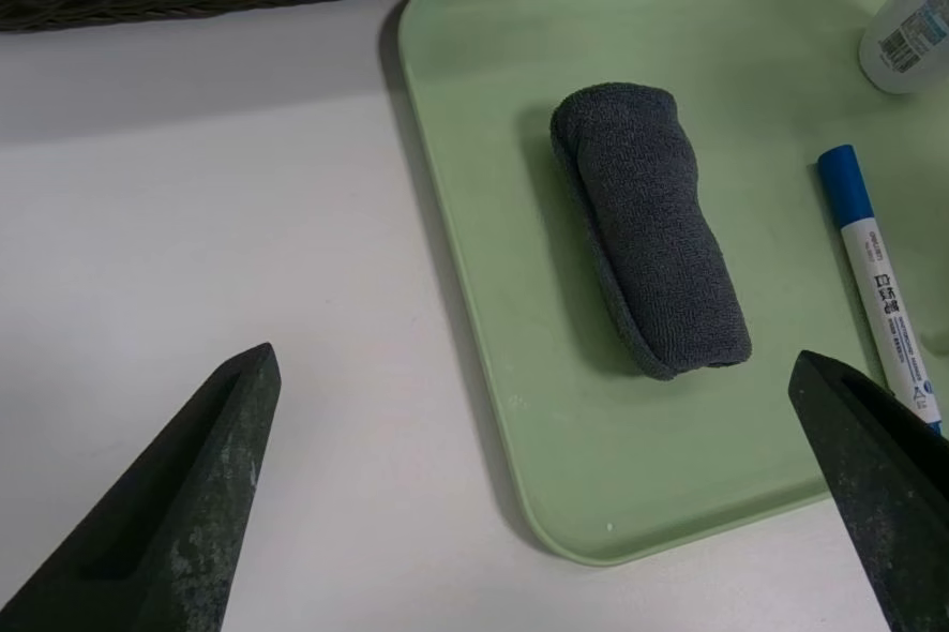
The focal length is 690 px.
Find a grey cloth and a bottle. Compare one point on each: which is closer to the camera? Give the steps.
Grey cloth: at (624, 153), depth ≈ 27.7 cm
Bottle: at (924, 39), depth ≈ 32.6 cm
Compare the depths: 27.7 < 32.6
Closer: grey cloth
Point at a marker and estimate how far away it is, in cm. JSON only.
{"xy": [839, 169], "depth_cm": 32.9}
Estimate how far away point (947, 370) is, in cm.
33.5
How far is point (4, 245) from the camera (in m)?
0.265
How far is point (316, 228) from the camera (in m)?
0.290
